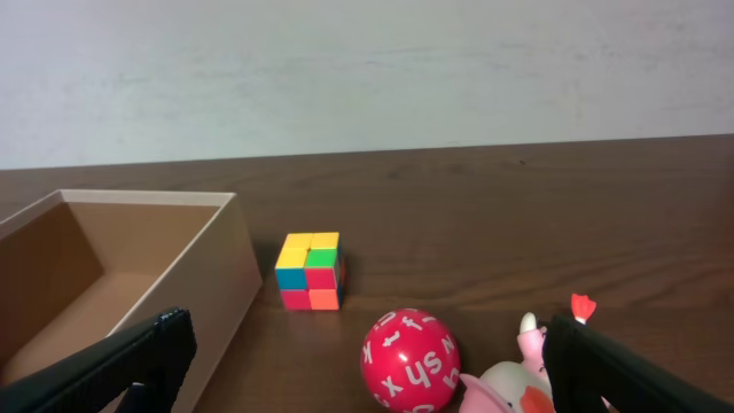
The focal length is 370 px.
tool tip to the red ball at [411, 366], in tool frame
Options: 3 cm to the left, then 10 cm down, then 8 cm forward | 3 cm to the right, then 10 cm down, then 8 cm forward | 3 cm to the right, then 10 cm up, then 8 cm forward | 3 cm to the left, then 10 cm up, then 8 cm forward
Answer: 3 cm to the right, then 10 cm down, then 8 cm forward
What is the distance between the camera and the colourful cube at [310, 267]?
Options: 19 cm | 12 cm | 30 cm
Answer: 30 cm
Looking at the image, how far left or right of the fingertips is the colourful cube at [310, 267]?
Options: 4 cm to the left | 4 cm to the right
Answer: 4 cm to the left
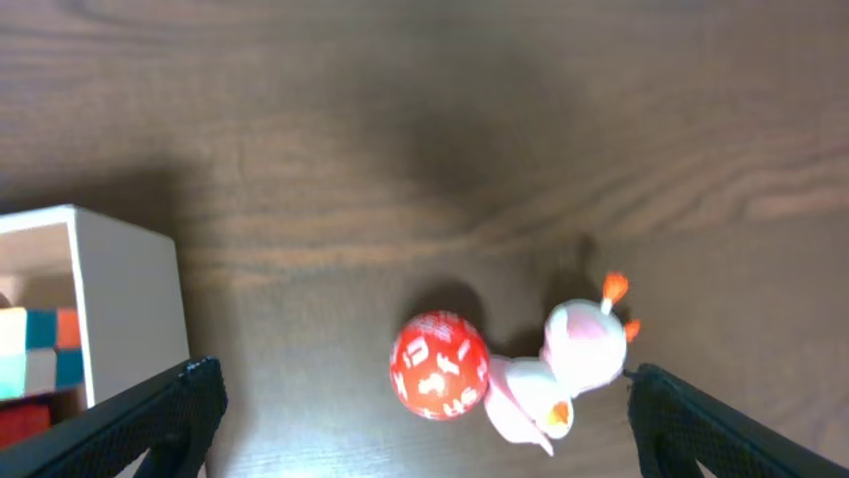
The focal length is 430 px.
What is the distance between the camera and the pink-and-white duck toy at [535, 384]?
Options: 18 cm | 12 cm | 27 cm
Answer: 27 cm
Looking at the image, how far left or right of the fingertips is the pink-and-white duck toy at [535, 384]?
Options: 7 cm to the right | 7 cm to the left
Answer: 7 cm to the right
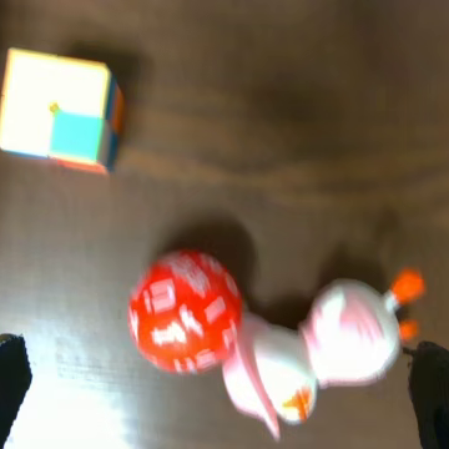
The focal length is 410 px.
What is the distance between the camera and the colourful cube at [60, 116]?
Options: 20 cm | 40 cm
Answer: 20 cm
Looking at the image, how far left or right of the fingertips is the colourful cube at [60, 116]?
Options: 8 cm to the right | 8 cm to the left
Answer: 8 cm to the left
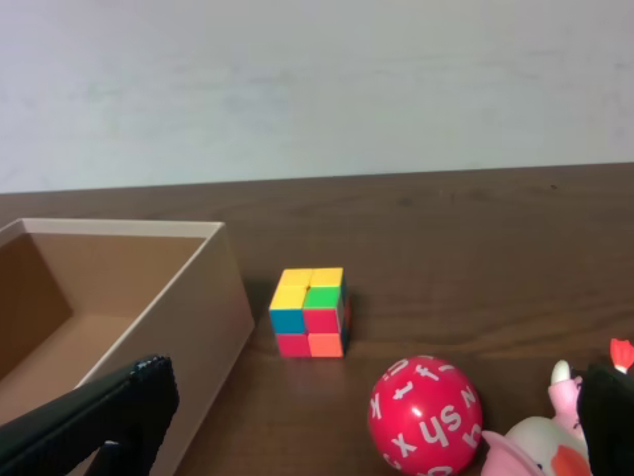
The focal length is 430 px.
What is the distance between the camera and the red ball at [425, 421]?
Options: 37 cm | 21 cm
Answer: 21 cm
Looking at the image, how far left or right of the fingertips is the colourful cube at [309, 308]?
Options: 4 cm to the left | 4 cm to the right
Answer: 4 cm to the left
